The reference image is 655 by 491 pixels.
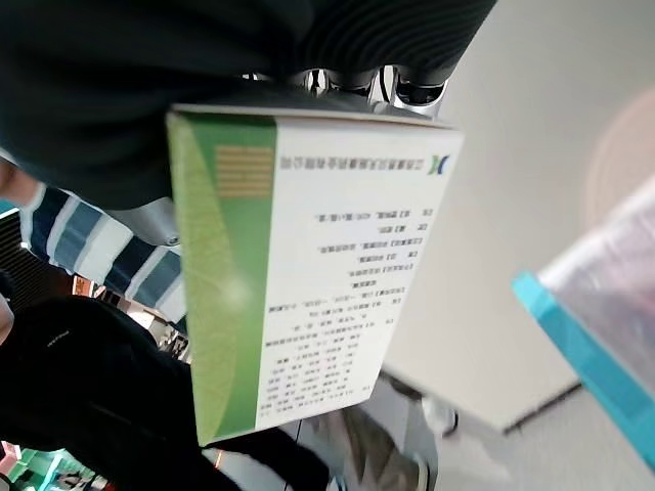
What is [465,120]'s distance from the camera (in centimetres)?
51.6

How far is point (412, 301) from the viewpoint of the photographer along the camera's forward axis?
0.700 metres

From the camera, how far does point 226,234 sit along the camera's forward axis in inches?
2.11

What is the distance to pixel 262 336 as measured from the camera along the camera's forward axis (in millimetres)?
67

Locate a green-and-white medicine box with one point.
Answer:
[308,276]

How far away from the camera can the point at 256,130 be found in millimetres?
47
